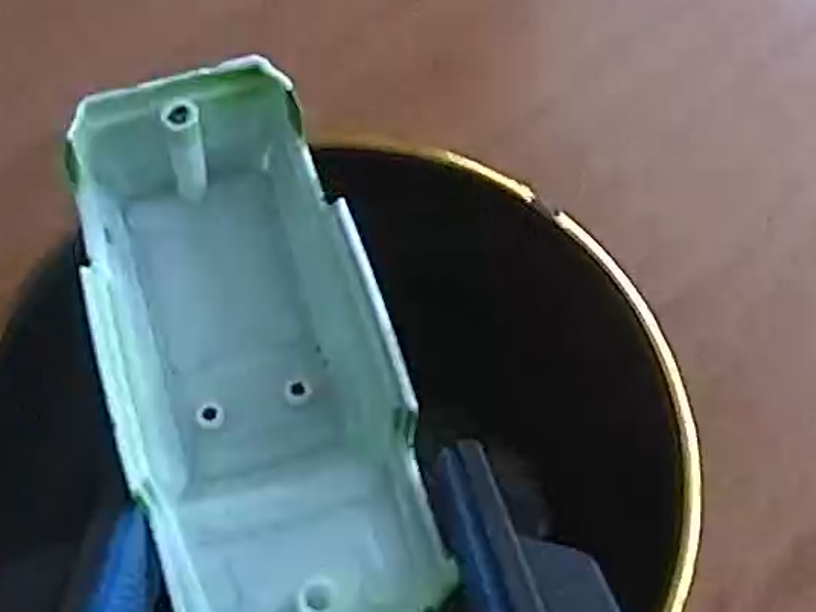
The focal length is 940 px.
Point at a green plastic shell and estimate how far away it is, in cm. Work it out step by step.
Location: (250, 381)
Endpoints: (106, 413), (393, 331)
Size in pixels = √((393 − 106)² + (413 − 331)²) = 298 px
Actual size ≈ 3.5 cm
Depth = focal length × actual size / size in pixels = 940 × 3.5 / 298 = 11.0 cm
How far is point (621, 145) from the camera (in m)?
0.605
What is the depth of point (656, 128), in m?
0.608
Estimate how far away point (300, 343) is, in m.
0.114
